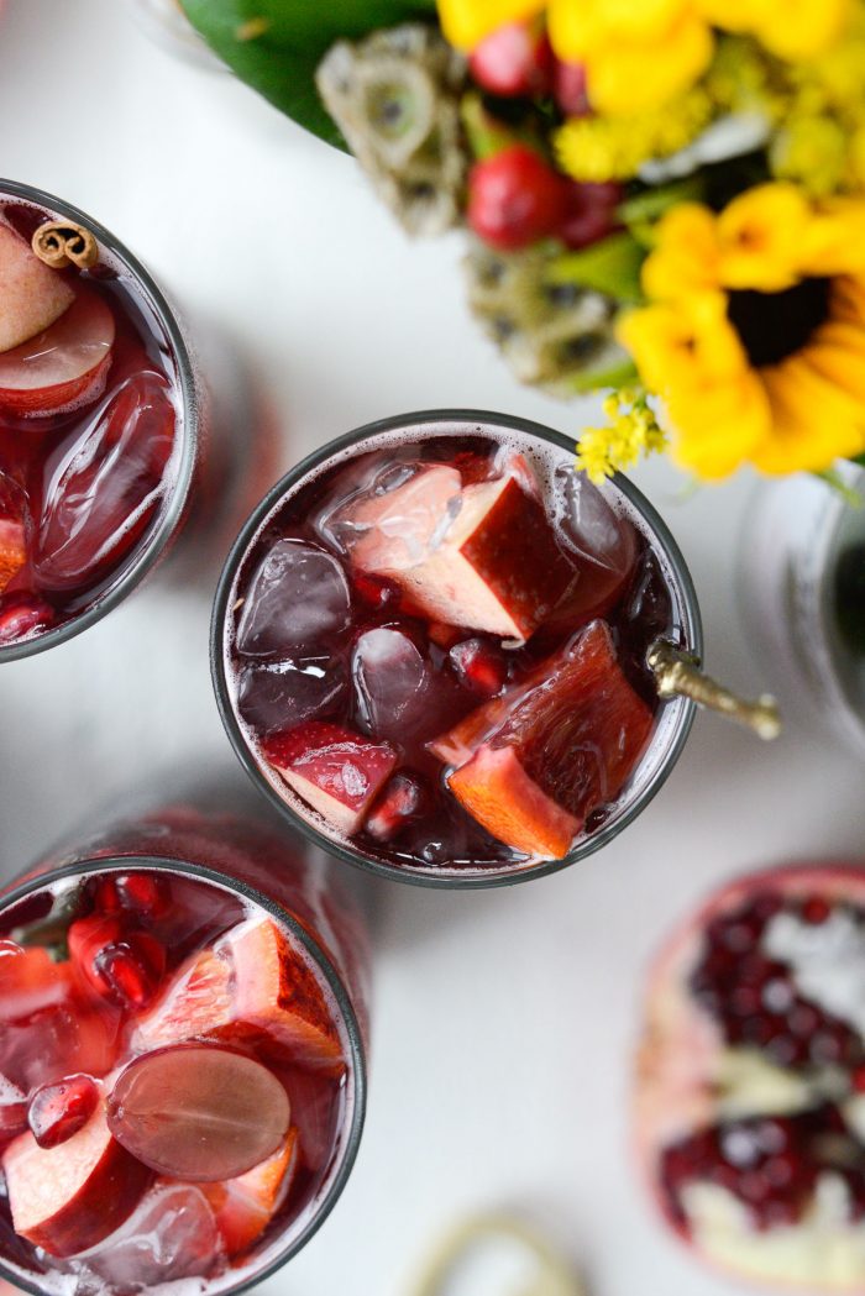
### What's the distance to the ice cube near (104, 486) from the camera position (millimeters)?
Depth: 326 millimetres.

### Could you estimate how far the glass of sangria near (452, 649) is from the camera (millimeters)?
Around 322 millimetres.

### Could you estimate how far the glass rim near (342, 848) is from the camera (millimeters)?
315 millimetres, roughly.

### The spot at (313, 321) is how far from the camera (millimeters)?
The camera is 358 millimetres from the spot at (313, 321).

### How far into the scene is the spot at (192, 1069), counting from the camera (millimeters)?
313 millimetres.

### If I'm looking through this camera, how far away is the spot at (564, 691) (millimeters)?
312 millimetres from the camera.

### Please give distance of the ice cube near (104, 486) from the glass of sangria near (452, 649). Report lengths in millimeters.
Roughly 68 millimetres in a straight line.

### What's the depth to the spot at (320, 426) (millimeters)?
I'd say 358 millimetres.

